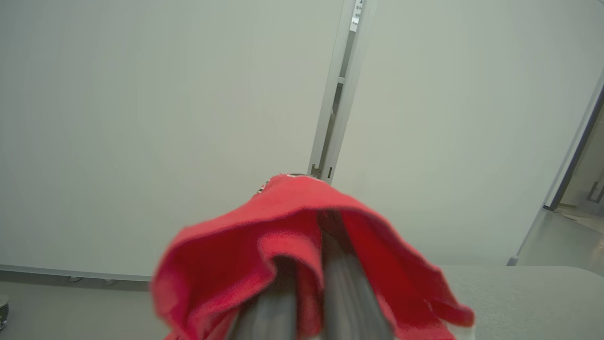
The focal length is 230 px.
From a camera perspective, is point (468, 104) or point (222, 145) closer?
point (222, 145)

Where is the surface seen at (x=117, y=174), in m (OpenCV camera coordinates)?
(-0.480, 0.013, 0.595)

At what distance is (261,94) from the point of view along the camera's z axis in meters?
0.613

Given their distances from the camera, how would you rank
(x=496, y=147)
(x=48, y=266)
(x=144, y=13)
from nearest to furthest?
(x=144, y=13)
(x=48, y=266)
(x=496, y=147)

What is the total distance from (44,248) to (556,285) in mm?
1368

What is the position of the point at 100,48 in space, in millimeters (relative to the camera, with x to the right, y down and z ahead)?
(-459, -277, 510)

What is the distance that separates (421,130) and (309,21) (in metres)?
0.462

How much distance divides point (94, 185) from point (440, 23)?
1.046 m

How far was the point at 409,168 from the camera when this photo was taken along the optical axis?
756 mm

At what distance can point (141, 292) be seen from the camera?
715mm

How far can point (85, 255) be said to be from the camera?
633 millimetres

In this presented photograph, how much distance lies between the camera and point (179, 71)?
0.558 meters

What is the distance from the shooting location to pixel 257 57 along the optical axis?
584mm

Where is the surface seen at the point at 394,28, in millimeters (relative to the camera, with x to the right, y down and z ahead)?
(257, -387, 625)

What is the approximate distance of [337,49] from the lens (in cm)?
61.7

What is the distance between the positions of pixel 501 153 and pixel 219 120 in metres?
0.950

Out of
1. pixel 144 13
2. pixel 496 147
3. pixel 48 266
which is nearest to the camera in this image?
pixel 144 13

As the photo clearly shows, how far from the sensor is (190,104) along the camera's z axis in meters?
0.585

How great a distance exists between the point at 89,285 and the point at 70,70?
2.088 feet

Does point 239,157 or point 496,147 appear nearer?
point 239,157

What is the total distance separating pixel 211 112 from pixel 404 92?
1.813 feet

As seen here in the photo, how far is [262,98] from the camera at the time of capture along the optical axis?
61.6cm

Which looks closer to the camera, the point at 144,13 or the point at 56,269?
the point at 144,13
